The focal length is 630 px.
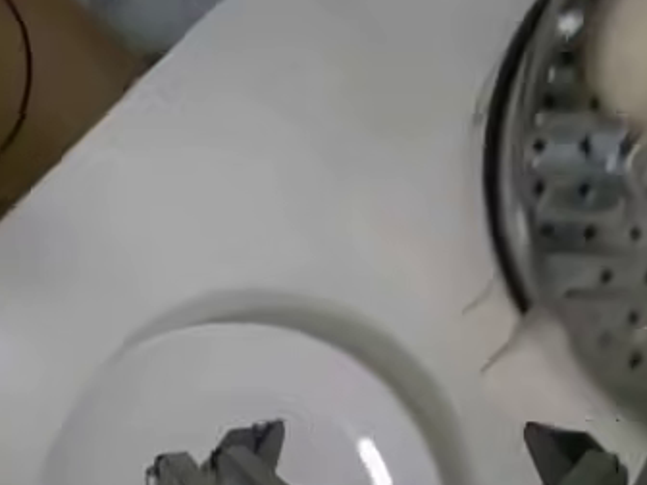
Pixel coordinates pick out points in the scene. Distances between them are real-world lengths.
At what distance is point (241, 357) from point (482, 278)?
0.19 metres

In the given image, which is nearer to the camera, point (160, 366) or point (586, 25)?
point (586, 25)

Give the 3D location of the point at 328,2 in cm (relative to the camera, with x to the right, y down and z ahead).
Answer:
(0.5, -17.9, 48.8)

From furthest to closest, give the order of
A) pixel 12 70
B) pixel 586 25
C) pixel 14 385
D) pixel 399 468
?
pixel 12 70 → pixel 14 385 → pixel 399 468 → pixel 586 25

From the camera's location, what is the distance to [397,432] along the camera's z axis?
0.46 m

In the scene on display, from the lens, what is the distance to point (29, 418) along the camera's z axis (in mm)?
507

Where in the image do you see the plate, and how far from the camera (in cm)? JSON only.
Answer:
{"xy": [141, 430], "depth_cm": 49.4}

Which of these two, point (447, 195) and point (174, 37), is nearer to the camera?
point (447, 195)

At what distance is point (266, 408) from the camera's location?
1.603 feet

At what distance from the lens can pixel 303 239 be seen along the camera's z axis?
0.49 metres

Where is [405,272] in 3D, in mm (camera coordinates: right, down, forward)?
(64, 23, 485)

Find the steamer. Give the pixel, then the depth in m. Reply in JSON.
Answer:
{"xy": [621, 274], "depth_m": 0.332}

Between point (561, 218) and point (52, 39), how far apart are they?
1.14 m

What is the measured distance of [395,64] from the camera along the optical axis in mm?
484

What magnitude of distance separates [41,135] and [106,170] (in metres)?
0.82

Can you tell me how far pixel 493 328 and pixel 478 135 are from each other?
0.15 metres

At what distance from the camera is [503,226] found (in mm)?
319

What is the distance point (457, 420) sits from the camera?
0.48 metres

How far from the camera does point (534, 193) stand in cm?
33.0
